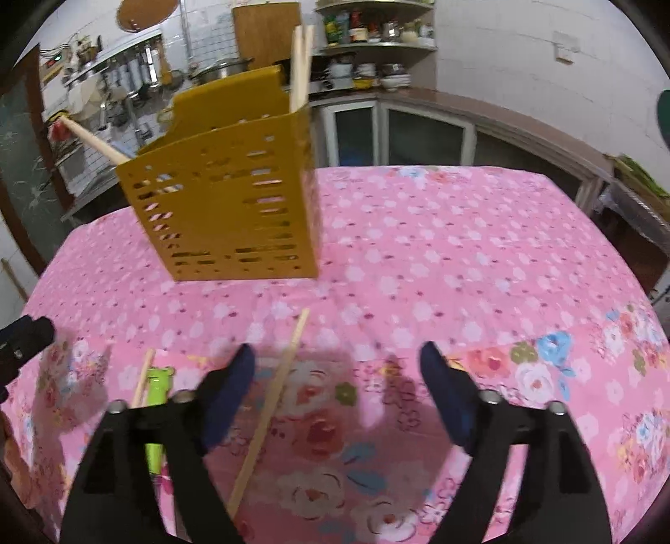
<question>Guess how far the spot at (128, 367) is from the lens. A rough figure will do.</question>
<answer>16 cm.</answer>
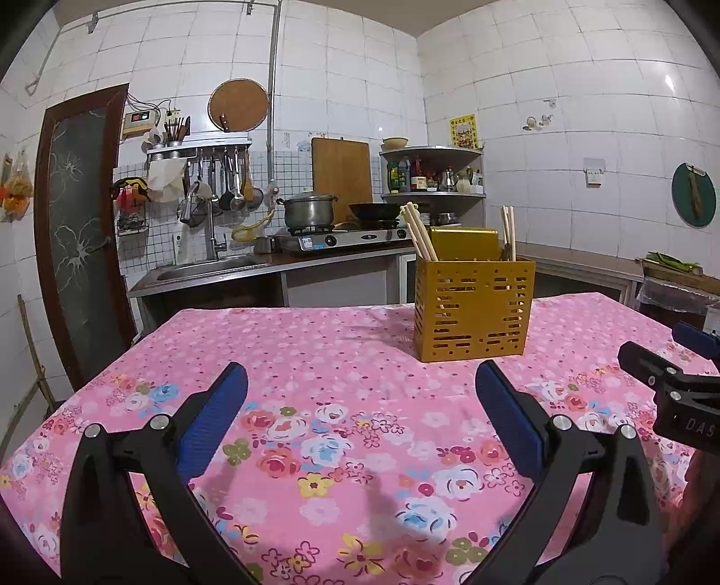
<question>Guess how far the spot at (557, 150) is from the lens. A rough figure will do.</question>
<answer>124 cm.</answer>
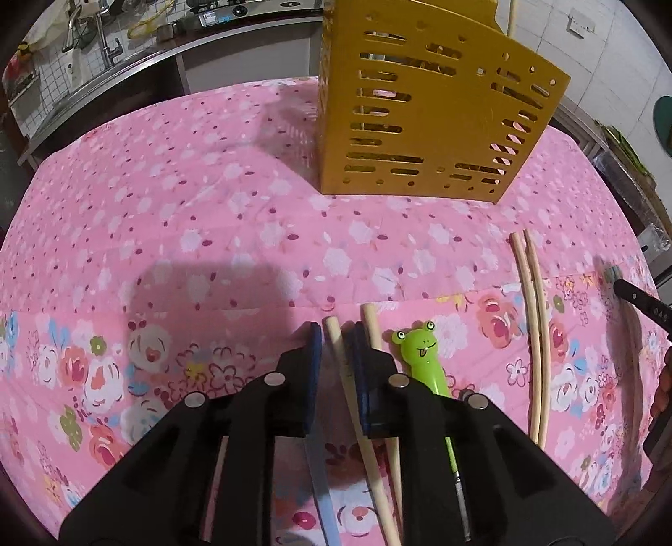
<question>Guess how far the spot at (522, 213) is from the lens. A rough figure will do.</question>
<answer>18 cm.</answer>
